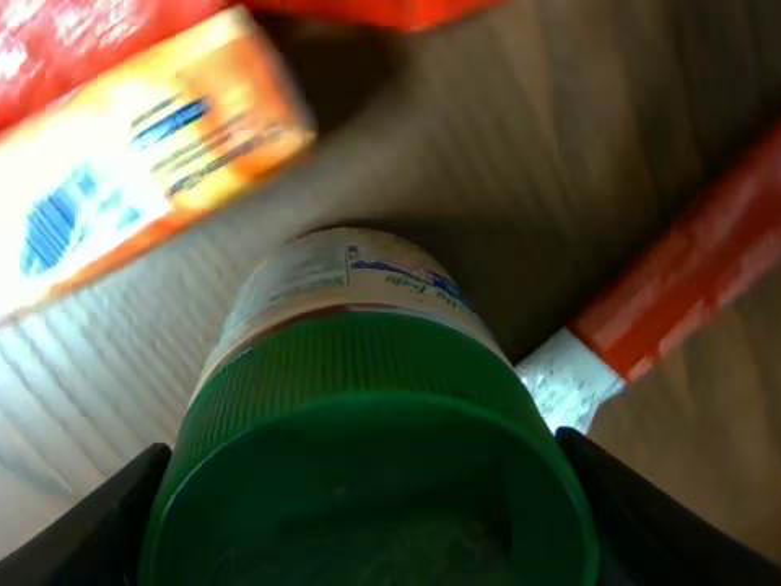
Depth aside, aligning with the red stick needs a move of 9.5 cm to the right and 3.3 cm up.
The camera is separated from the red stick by 13.6 cm.
